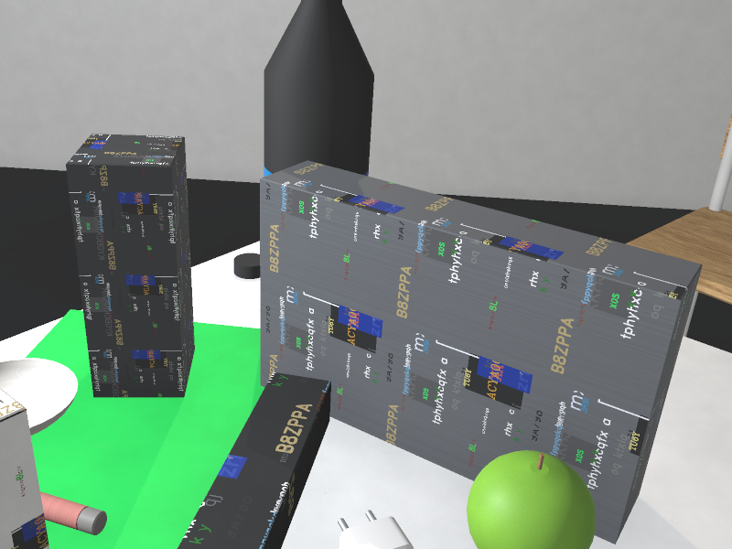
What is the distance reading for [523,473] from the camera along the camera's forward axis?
0.441 m

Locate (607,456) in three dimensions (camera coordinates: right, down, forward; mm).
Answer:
(147, 111, 468)

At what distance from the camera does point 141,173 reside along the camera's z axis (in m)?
0.519

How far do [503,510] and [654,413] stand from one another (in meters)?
0.112

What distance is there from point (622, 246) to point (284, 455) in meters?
0.248

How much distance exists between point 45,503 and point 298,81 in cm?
33.7

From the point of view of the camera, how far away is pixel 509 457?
45.9 centimetres

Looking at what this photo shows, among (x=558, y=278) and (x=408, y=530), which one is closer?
(x=558, y=278)

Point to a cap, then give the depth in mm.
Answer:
[247, 265], 788 mm

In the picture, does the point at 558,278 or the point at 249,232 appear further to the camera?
the point at 249,232

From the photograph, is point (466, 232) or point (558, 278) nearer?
point (558, 278)

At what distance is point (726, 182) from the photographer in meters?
1.739

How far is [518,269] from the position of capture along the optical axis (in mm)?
456

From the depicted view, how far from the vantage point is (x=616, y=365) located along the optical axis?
0.443m

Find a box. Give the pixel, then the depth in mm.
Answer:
(134, 263), 547 mm

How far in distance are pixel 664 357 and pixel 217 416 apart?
32.6 cm

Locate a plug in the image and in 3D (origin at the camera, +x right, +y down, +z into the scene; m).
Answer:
(373, 534), at (0.005, 0.153, 0.452)

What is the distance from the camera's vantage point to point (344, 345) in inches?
21.86

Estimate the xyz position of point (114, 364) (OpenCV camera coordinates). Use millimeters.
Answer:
(-191, 68, 583)

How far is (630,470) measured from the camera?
462mm
